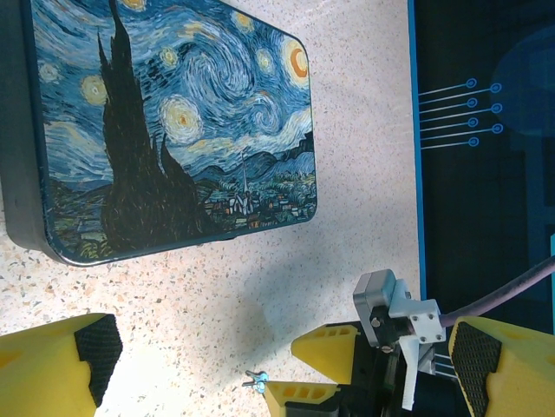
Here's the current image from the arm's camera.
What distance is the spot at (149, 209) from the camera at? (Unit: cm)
About 14.9 centimetres.
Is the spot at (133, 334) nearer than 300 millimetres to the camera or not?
Yes.
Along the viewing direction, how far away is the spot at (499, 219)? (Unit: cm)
About 61.8 centimetres.
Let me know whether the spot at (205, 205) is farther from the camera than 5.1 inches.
Yes.
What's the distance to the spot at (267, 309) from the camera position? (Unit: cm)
About 31.6 centimetres.
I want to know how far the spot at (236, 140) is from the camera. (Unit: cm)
About 18.9 centimetres.
